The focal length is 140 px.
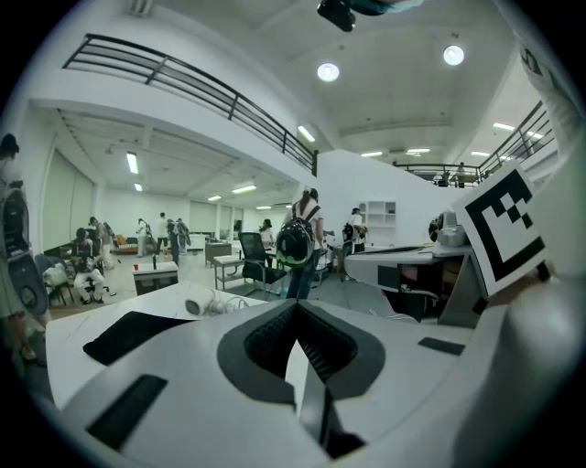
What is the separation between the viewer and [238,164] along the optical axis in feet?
9.322

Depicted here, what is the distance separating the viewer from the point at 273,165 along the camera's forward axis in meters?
2.734

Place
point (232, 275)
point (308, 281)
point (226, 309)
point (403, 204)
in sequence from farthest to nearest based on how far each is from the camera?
point (403, 204)
point (232, 275)
point (308, 281)
point (226, 309)

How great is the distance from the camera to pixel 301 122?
3992 mm

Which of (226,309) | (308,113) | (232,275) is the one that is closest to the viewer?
(226,309)

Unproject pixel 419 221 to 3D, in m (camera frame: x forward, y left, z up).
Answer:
(2.678, -3.008, 0.233)

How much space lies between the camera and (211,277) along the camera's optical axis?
10.134 ft

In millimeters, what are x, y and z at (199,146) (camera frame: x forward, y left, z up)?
(2133, 1866, 1653)

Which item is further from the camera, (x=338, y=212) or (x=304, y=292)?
(x=338, y=212)

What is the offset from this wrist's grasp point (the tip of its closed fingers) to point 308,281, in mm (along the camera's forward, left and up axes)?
(1326, -132, -484)

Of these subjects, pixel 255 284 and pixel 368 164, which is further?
pixel 368 164

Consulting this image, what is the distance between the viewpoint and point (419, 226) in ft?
8.781

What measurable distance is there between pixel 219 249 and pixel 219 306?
171.15 inches

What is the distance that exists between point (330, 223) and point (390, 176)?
2.055m

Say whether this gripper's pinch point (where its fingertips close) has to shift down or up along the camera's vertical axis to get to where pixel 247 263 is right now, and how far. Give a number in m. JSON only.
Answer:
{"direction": "down", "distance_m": 0.382}

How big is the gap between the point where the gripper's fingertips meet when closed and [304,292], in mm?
1486

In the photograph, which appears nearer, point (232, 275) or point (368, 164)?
point (232, 275)

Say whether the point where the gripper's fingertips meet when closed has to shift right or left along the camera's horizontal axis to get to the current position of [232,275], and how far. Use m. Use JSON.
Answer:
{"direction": "left", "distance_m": 1.181}

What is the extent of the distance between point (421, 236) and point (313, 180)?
3.318 meters

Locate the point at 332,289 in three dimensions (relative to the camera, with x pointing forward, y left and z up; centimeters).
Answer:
(244.6, -71.0, -109.5)

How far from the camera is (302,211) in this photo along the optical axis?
1368 millimetres

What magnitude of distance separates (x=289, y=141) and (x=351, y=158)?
1.823 meters

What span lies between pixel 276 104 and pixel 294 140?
3.578ft

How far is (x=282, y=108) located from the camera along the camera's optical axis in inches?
120.06

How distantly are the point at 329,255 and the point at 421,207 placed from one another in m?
2.622

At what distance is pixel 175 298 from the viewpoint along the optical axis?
0.447 meters

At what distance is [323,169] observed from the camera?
4134 millimetres
